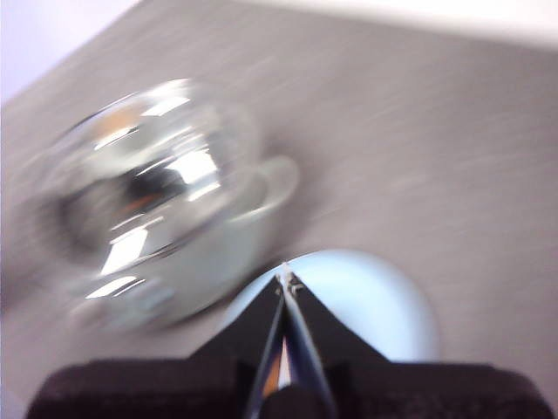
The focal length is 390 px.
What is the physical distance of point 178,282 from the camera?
14.50 inches

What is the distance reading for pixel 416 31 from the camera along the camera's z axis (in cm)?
69.5

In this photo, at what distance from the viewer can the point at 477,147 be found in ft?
1.738

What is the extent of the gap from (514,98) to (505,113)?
0.120 ft

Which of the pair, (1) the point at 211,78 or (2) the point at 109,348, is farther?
(1) the point at 211,78

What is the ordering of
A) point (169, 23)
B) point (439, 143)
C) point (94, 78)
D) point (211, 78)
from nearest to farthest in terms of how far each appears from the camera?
point (439, 143), point (211, 78), point (94, 78), point (169, 23)

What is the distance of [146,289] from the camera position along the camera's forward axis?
35.5cm

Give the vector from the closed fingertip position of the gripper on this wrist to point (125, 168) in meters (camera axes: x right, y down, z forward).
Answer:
(-0.150, -0.064, 0.237)

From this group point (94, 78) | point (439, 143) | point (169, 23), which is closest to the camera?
point (439, 143)

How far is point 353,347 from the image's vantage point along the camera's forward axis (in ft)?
0.277

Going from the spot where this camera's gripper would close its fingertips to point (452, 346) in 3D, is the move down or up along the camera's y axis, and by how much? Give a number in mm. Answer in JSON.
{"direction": "down", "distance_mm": 110}

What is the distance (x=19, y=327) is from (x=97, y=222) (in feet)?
0.504

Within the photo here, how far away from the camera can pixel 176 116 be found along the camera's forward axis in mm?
468

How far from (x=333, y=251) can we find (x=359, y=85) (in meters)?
0.311

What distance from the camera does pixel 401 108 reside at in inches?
23.41

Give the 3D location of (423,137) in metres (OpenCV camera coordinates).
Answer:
(0.193, -0.100, 0.555)

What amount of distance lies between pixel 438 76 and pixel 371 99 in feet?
0.370

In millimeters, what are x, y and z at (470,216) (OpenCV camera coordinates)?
(220, 9, 470)

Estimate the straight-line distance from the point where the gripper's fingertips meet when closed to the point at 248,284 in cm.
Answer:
33.5

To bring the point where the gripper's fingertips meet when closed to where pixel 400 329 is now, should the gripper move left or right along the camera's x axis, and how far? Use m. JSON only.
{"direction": "right", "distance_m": 0.115}

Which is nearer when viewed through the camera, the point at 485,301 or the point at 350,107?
the point at 485,301

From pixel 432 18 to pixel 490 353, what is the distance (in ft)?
1.872

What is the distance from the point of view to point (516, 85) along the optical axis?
0.585 m

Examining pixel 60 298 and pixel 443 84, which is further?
pixel 443 84

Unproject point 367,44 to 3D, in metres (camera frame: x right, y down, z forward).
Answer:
(0.144, -0.288, 0.697)

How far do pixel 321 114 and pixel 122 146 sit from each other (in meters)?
0.339

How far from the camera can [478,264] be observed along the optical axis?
17.04 inches
